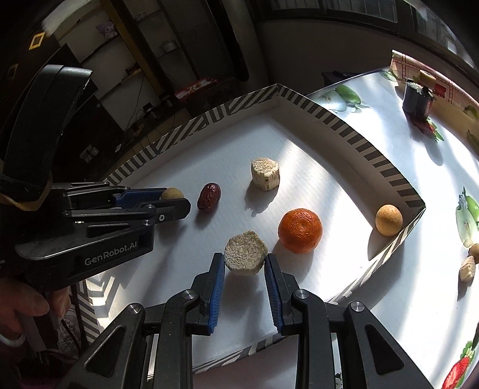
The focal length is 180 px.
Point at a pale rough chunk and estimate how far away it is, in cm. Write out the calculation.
Position in the image: (245, 253)
Edge pixels: (236, 274), (254, 231)
Span in the image = sqrt((254 - 236)^2 + (274 - 231)^2) = 47 px
Physical span ≈ 3.1 cm
Distance = focal length * physical span / span in the image = 180 * 3.1 / 47 = 11.9 cm
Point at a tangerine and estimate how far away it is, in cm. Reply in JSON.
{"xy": [300, 230], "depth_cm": 12.1}
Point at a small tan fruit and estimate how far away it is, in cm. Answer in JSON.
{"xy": [388, 220], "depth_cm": 11.2}
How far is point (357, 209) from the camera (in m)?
0.144
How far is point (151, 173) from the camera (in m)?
0.216
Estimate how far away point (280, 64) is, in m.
1.326
